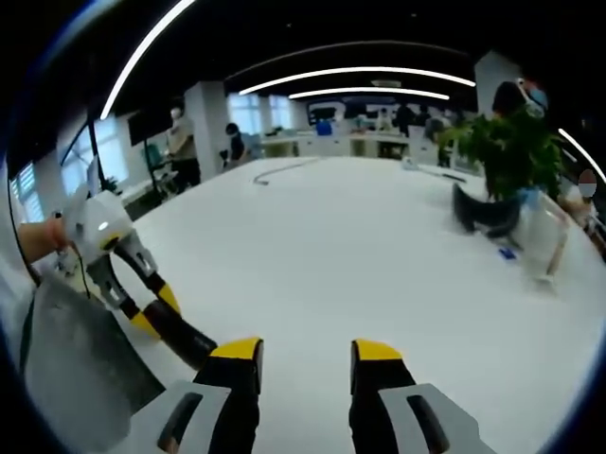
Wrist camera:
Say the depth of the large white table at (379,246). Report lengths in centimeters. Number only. 31.9
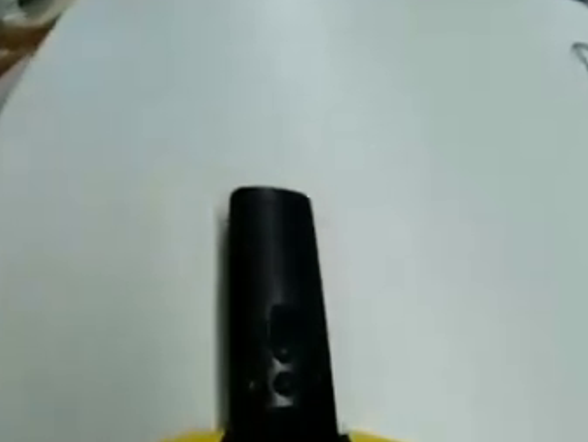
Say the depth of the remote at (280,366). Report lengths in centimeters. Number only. 10.8
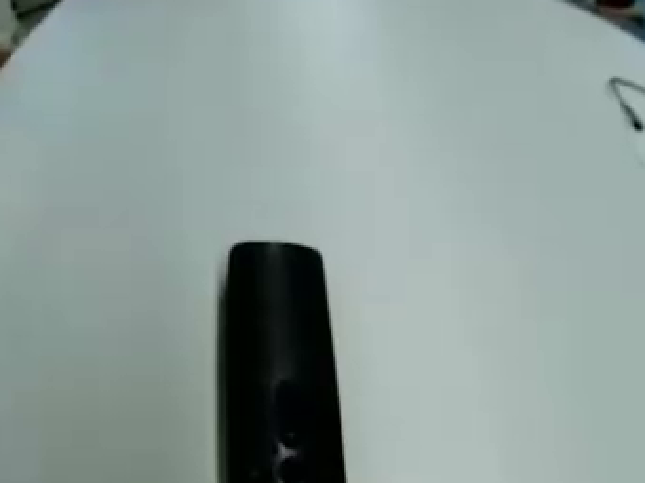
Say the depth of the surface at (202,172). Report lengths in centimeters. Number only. 19.5
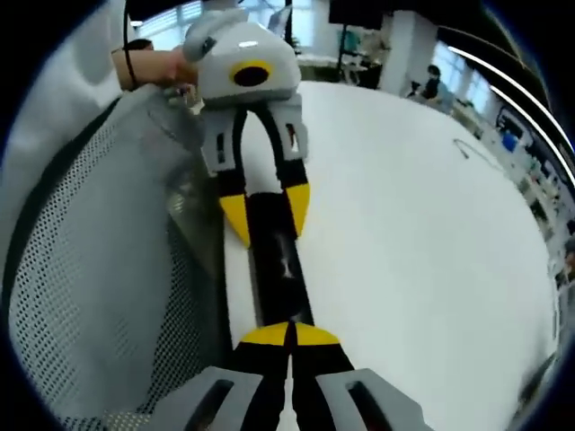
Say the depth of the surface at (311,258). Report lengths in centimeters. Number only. 16.8
